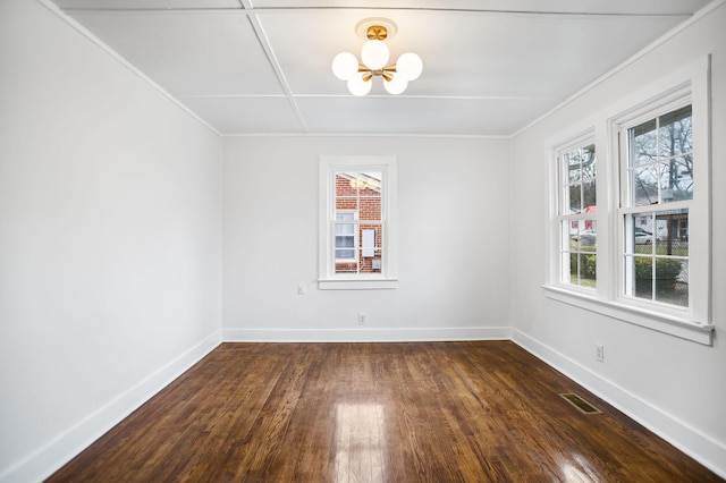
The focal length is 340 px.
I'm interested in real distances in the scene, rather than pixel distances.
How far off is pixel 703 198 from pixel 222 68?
3186mm

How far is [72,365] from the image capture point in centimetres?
200

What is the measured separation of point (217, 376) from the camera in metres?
3.11

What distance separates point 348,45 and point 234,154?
2.40 m

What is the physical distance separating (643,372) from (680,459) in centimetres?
53

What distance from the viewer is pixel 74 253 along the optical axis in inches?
79.4

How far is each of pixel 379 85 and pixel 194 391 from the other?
293 cm

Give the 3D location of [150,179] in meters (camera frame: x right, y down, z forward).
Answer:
(-1.71, -0.50, 2.77)

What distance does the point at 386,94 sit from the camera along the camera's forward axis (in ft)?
9.77

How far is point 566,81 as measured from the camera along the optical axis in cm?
275

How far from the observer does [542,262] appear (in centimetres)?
359

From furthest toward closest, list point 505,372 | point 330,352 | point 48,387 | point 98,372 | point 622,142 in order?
1. point 330,352
2. point 505,372
3. point 622,142
4. point 98,372
5. point 48,387

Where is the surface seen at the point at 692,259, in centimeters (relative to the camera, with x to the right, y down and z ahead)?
(191, 10, 200)

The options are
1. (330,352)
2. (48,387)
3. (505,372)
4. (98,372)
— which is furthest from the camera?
(330,352)

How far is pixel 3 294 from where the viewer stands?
5.32ft

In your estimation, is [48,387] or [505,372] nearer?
[48,387]

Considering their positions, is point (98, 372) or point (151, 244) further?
point (151, 244)

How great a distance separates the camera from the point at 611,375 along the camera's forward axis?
2588 millimetres

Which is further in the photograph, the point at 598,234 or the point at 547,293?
the point at 547,293

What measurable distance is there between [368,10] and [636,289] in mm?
2645

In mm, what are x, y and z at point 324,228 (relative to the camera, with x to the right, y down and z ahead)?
(-458, -157, 4148)

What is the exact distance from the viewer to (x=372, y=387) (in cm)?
288

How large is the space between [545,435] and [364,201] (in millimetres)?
2981
